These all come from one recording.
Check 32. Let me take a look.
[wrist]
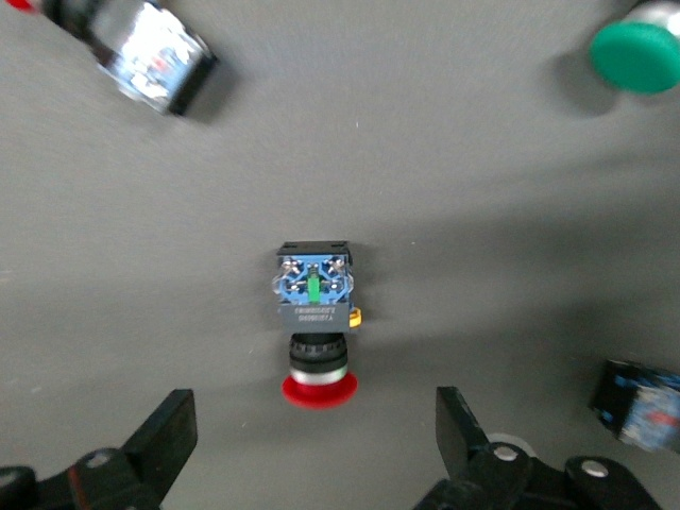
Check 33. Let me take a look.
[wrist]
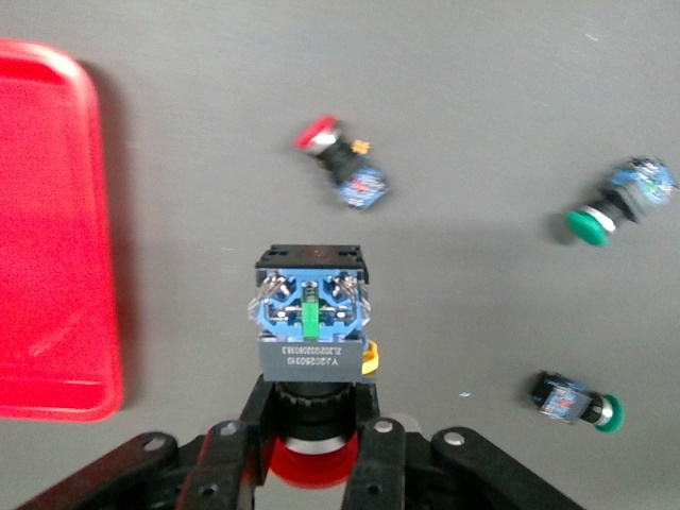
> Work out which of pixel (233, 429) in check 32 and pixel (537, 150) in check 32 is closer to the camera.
Pixel (537, 150) in check 32 is closer to the camera.
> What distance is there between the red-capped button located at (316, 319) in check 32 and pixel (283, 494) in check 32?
roughly 13.2cm
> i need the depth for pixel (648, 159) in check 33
32.8cm.
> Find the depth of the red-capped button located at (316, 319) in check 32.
Depth: 19.7cm.
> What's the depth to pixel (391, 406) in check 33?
About 42.8cm.
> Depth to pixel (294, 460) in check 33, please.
It's 13.9cm away.
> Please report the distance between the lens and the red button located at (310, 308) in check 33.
Approximately 12.3cm.
